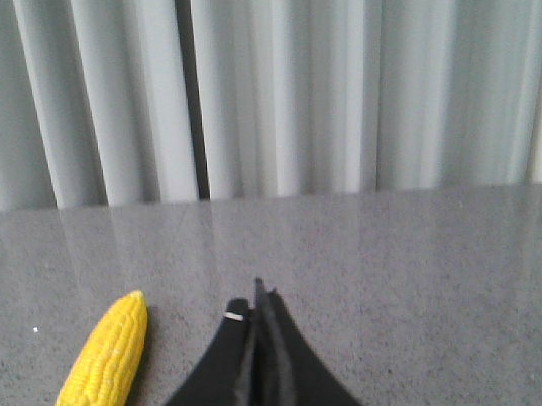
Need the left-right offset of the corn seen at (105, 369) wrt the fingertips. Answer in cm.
Left 11.5 cm
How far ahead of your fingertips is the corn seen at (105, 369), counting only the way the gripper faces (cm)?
21.7 cm
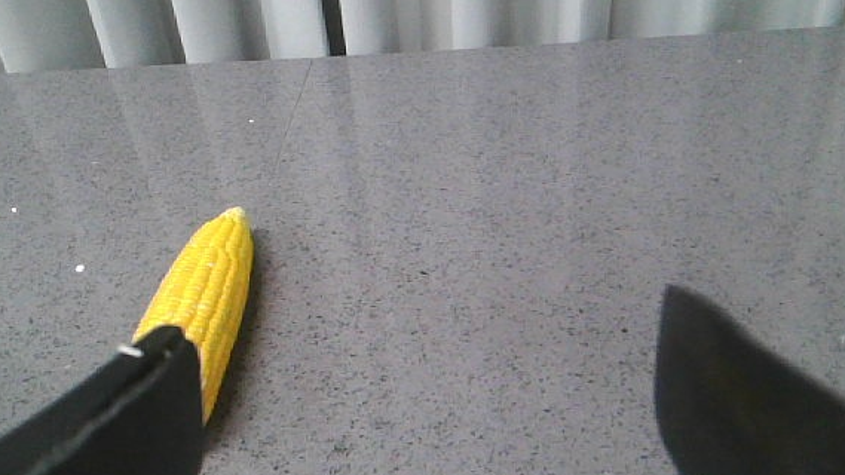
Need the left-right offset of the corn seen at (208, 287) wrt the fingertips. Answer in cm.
Left 11.9 cm
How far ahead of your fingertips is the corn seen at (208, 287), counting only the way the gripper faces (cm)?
25.1 cm
